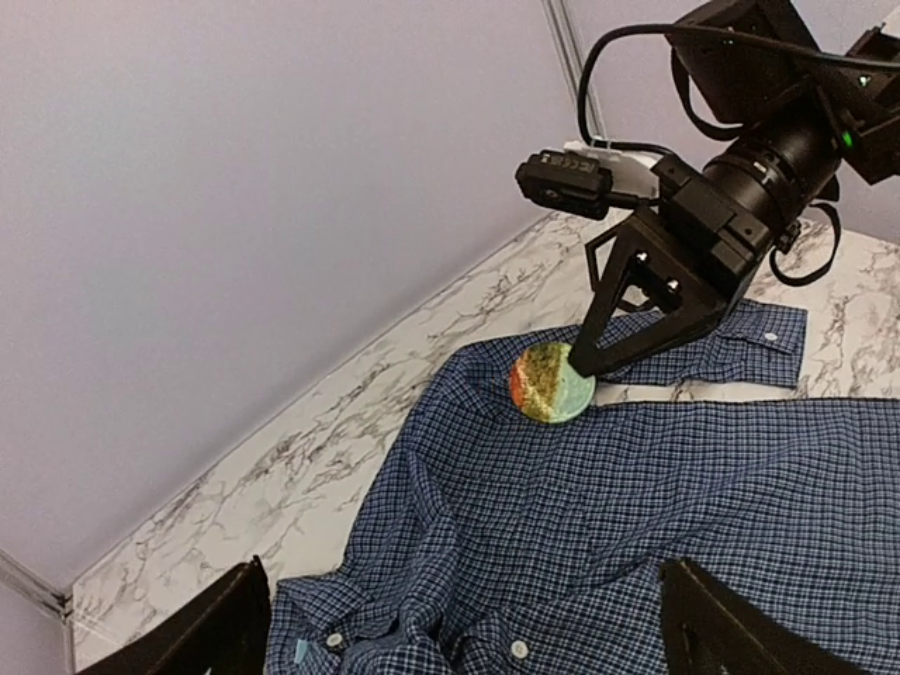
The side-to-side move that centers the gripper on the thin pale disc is 0.04 meters to the right.
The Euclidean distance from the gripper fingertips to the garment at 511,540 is 0.28 meters.
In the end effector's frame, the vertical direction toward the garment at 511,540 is down.
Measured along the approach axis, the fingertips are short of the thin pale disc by 0.13 meters.
